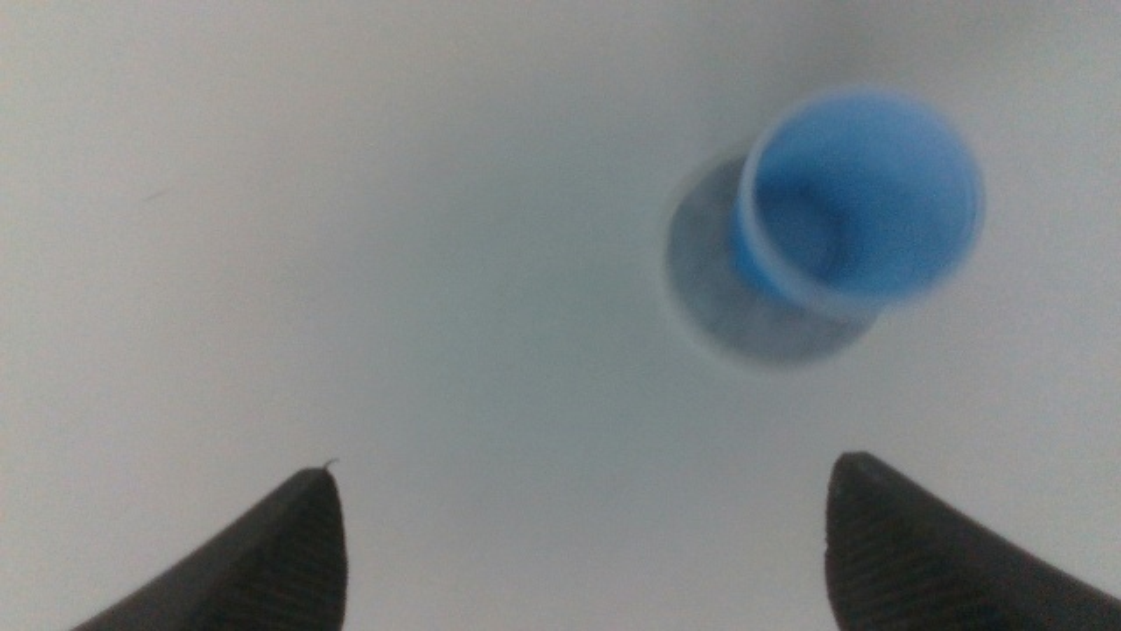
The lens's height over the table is 0.310 meters.
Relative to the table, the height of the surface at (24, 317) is 0.000 meters.
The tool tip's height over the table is 0.189 meters.
